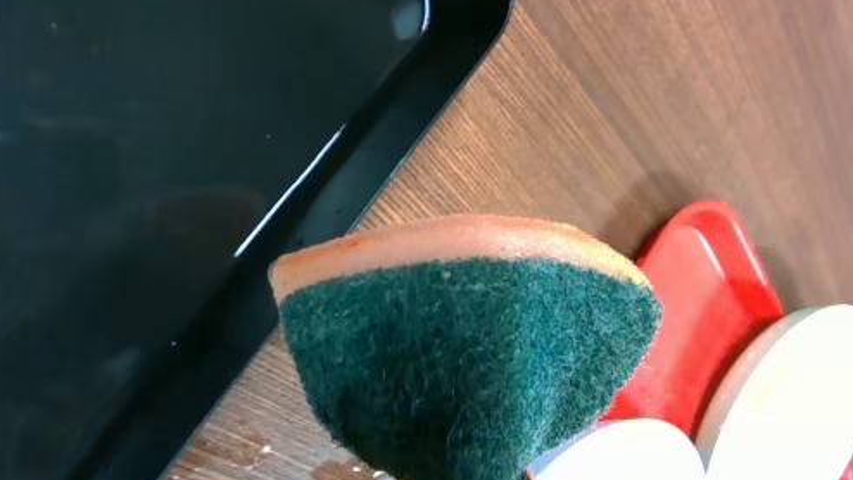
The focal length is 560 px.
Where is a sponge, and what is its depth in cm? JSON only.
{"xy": [473, 320], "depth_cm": 7.4}
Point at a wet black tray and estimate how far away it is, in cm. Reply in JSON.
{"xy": [173, 125], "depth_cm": 15.4}
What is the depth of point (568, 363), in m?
0.082
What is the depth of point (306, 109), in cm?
17.3
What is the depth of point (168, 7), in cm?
14.9
